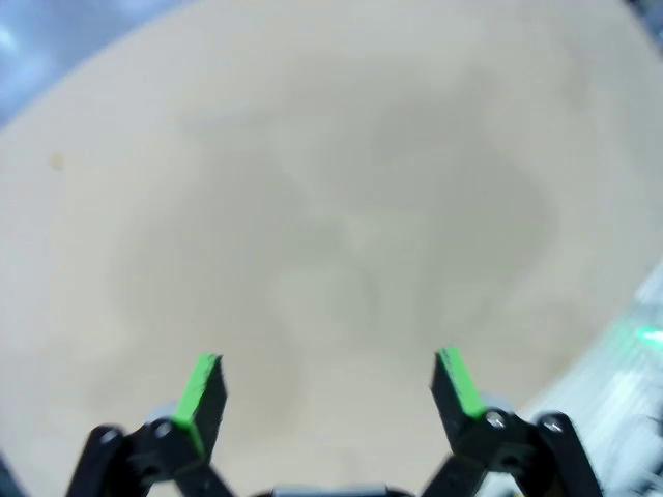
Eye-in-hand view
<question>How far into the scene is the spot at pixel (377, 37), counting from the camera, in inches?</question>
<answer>Close to 14.1 in.</answer>
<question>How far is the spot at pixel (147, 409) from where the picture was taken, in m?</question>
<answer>The spot at pixel (147, 409) sits about 0.298 m away.</answer>
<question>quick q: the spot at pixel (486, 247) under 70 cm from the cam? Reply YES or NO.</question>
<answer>YES</answer>
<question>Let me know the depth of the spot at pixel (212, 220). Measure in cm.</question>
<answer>It's roughly 32.2 cm from the lens.</answer>
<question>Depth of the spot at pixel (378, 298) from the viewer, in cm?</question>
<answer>33.1 cm from the camera.</answer>
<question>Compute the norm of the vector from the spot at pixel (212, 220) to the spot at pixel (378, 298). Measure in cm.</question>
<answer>Straight line: 16.3 cm.</answer>
